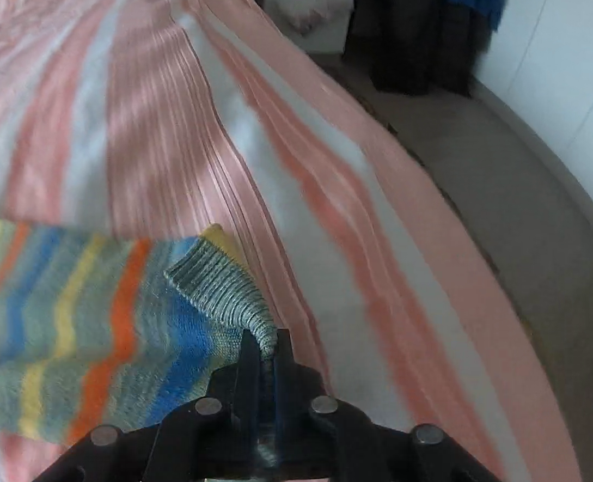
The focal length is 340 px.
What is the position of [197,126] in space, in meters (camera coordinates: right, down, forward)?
(-0.068, -0.081, 0.218)

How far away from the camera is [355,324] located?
0.492ft

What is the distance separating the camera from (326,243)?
0.176 m

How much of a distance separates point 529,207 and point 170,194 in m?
1.426

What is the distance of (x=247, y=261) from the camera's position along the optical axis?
0.160m

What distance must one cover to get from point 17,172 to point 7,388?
0.155m

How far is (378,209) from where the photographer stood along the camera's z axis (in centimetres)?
21.0

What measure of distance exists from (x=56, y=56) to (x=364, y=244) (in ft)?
1.343

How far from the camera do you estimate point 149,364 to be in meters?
0.122

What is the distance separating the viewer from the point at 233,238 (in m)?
0.166

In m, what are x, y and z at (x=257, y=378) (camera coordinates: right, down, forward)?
(-0.011, 0.040, 0.091)

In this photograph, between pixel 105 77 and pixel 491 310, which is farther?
pixel 105 77

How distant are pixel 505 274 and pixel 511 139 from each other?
2.942 ft

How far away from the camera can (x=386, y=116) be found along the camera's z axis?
1.328 meters

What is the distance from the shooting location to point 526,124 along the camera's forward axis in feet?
4.466

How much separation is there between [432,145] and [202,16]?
1085mm

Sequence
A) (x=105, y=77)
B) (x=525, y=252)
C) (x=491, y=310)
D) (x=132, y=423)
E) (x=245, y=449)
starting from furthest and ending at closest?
1. (x=525, y=252)
2. (x=105, y=77)
3. (x=491, y=310)
4. (x=132, y=423)
5. (x=245, y=449)

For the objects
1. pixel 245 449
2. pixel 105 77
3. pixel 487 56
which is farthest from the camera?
pixel 487 56

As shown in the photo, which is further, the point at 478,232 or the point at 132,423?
the point at 478,232

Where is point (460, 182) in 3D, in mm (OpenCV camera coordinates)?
(624, -222, 1152)

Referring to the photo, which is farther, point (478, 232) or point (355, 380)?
point (478, 232)

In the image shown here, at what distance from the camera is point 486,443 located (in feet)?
0.422

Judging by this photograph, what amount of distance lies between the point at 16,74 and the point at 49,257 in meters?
0.354
